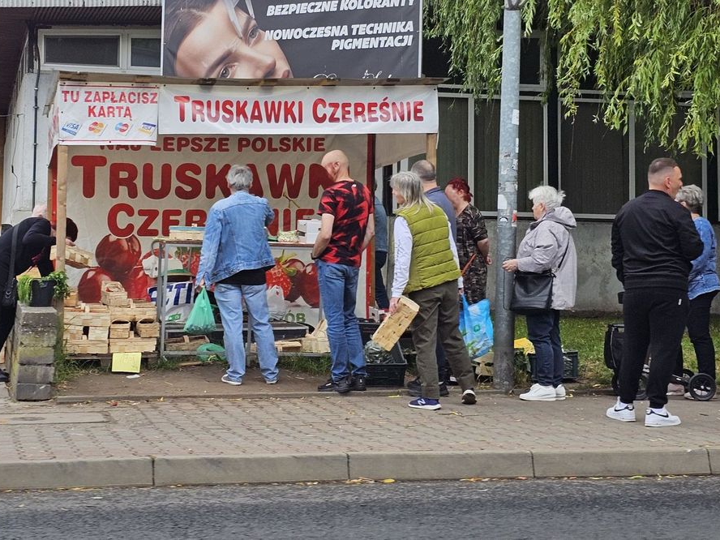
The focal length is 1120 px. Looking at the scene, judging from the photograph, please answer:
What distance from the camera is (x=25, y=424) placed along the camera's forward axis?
26.1ft

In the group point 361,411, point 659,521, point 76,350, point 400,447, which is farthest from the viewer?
point 76,350

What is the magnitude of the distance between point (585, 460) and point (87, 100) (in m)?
5.59

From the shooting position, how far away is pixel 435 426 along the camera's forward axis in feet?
26.1

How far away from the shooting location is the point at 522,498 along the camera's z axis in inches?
241

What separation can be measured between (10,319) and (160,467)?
439 centimetres

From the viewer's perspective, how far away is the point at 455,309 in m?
8.87

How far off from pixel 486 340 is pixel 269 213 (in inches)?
89.8

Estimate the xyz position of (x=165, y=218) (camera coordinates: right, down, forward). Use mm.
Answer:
(-2117, -562, 12261)

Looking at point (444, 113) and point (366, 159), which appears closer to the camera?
point (366, 159)

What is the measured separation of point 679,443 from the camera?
727 cm

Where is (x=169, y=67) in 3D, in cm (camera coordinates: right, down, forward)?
(-199, -211, 1174)

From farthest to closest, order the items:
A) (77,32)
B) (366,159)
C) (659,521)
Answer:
1. (77,32)
2. (366,159)
3. (659,521)

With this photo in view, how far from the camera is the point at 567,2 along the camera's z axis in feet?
43.8

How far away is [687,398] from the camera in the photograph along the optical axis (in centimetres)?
970

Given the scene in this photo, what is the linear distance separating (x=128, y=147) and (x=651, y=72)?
566 cm

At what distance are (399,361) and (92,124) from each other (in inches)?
135

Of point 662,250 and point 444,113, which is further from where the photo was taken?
point 444,113

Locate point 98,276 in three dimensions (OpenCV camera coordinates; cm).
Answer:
(-277, 7, 1193)

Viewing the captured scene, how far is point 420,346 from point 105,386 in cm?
286

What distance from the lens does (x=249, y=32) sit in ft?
38.6

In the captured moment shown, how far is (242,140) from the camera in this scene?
12.5 meters

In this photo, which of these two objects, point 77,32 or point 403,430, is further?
point 77,32
